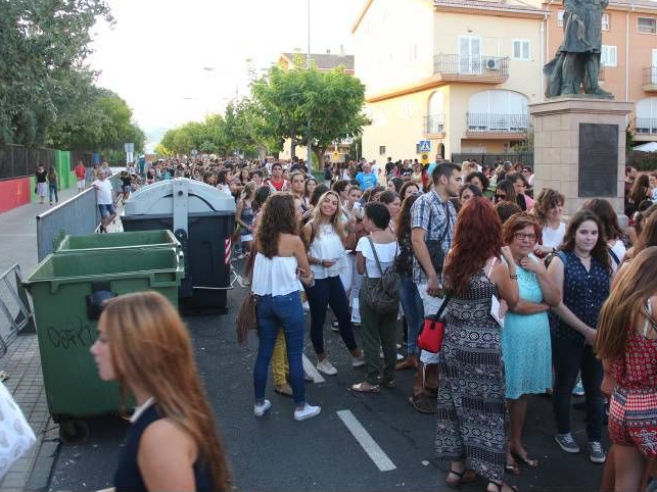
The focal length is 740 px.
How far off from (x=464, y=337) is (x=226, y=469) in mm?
2285

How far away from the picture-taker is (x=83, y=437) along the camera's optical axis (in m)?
5.60

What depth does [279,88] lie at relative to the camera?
26.7 m

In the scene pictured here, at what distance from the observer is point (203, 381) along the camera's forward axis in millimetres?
6881

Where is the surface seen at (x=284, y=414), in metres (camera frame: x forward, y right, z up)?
(6.04, -0.35, -1.37)

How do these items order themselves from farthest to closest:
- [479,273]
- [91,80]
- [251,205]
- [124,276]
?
[91,80] → [251,205] → [124,276] → [479,273]

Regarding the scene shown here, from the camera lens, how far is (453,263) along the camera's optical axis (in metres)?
4.48

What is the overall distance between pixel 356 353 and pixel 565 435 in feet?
8.33

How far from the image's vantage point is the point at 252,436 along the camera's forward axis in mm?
5559

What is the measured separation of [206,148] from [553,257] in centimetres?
7679

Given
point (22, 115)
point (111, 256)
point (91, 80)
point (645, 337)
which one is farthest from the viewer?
point (91, 80)

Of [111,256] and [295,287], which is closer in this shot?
[295,287]

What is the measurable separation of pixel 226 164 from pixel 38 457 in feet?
78.1

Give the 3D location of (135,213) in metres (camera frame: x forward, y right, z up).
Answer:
(9.35, -2.42, 0.40)

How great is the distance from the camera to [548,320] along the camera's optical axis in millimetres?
5056

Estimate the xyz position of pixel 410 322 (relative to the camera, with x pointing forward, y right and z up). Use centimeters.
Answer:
(664, 73, -68)

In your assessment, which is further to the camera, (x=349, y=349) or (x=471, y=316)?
(x=349, y=349)

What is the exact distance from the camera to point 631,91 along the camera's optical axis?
44.1 m

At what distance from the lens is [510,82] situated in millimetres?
41353

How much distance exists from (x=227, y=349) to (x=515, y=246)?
13.0ft

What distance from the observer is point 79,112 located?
38819mm

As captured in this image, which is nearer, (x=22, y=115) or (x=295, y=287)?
(x=295, y=287)

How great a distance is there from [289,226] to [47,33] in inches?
459
